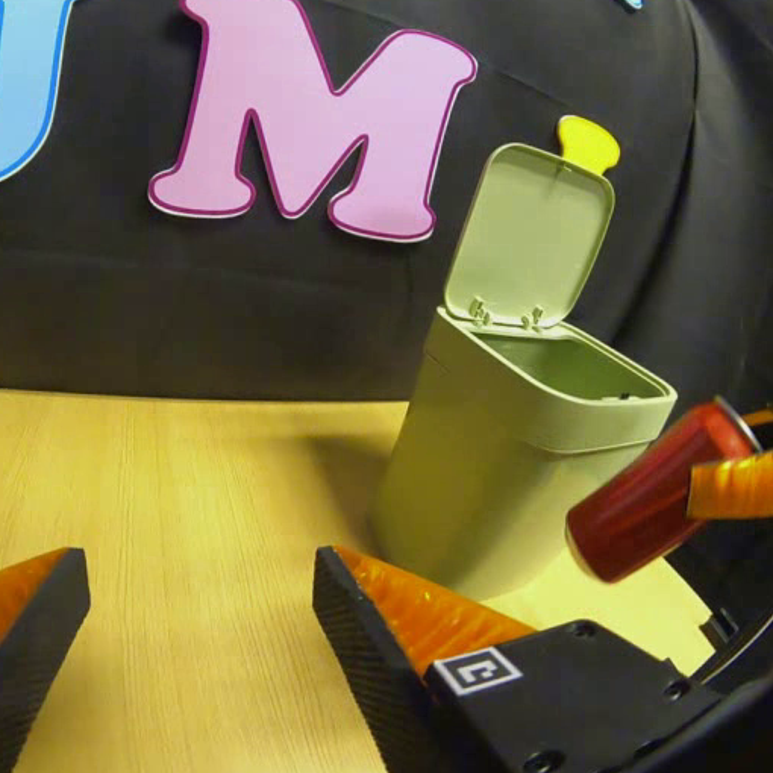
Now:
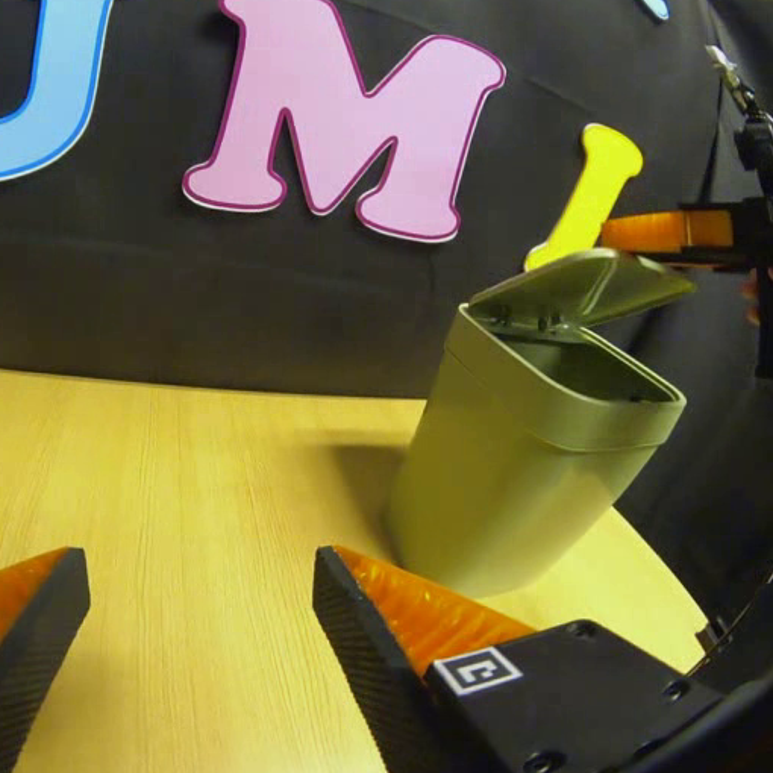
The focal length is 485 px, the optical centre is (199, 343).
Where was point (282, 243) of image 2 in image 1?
[253, 248]
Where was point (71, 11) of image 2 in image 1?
[29, 17]
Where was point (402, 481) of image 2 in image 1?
[387, 486]
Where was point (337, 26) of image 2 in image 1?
[303, 24]
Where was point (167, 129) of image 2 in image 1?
[132, 135]
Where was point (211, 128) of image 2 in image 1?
[176, 132]
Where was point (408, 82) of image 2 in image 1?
[377, 79]
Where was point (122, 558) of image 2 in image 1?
[103, 572]
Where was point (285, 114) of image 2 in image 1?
[252, 115]
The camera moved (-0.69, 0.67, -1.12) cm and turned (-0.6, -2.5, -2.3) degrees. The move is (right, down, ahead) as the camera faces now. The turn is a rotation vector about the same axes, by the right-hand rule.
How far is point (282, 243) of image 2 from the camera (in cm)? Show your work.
Match in image 1: (253, 248)
Lens distortion: too large to triangulate
Depth ≈ 56.1 cm
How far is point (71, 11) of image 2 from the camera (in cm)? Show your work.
Match in image 1: (29, 17)
Lens distortion: too large to triangulate
Depth ≈ 36.7 cm
